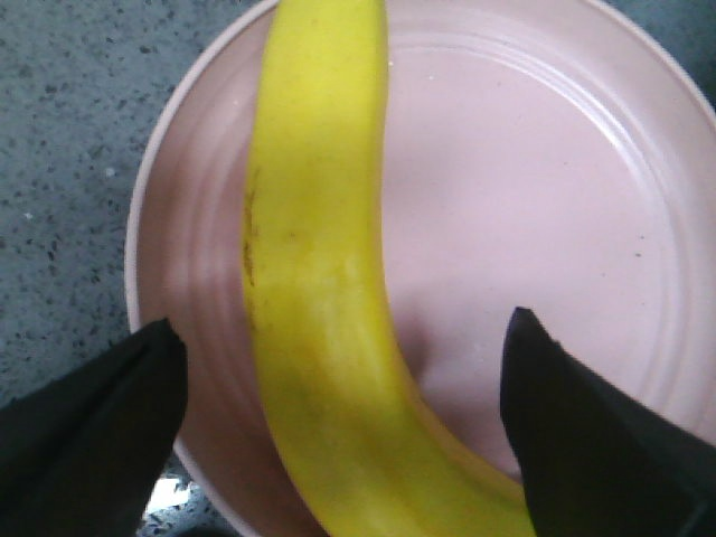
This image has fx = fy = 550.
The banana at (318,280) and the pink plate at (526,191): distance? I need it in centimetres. 9.6 cm
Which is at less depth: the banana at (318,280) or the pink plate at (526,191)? the banana
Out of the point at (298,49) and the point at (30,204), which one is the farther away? the point at (30,204)
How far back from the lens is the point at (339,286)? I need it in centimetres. 13.7 cm
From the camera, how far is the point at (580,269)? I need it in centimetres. 19.4 cm
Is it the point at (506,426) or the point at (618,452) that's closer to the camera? the point at (618,452)
